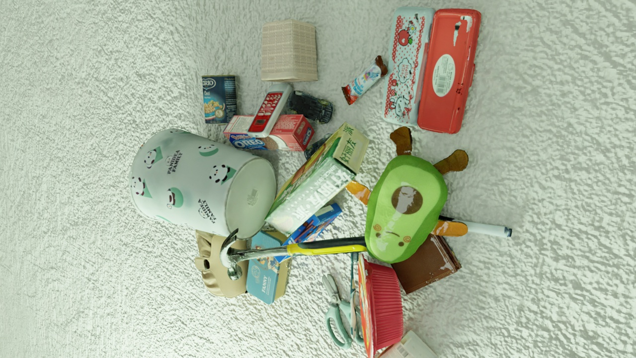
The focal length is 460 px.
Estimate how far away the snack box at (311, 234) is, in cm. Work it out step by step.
Endpoints: (277, 260), (338, 205)
Actual size ≈ 17.3 cm
Size in pixels = √((338 − 277)² + (260 − 205)²) = 82 px
Distance = focal length × actual size / size in pixels = 460 × 17.3 / 82 = 97.0 cm
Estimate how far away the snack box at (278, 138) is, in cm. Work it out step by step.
Endpoints: (223, 133), (314, 133)
Actual size ≈ 19.5 cm
Size in pixels = 314 − 223 = 91 px
Distance = focal length × actual size / size in pixels = 460 × 19.5 / 91 = 98.6 cm
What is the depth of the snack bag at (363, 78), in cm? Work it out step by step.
Endpoints: (344, 97), (383, 63)
Actual size ≈ 9.6 cm
Size in pixels = √((383 − 344)² + (97 − 63)²) = 52 px
Distance = focal length × actual size / size in pixels = 460 × 9.6 / 52 = 84.9 cm
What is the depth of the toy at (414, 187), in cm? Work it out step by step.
Endpoints: (403, 126), (403, 260)
Actual size ≈ 23.5 cm
Size in pixels = 260 − 126 = 134 px
Distance = focal length × actual size / size in pixels = 460 × 23.5 / 134 = 80.7 cm
